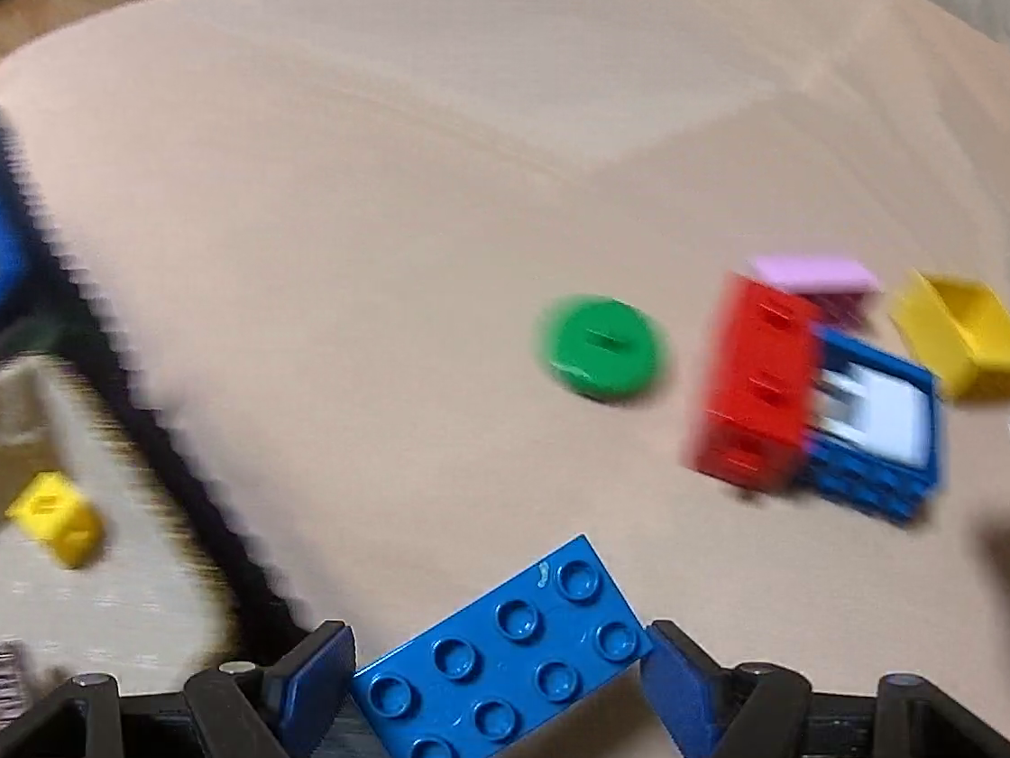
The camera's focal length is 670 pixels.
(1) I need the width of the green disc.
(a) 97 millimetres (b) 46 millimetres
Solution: b
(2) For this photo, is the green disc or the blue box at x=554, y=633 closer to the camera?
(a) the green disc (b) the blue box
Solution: b
